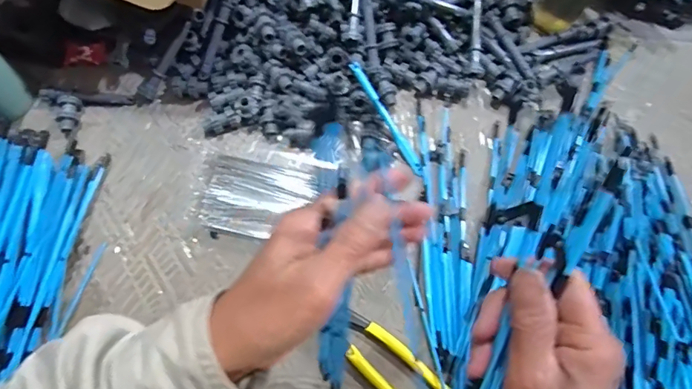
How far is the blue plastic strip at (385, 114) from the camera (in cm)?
51.4
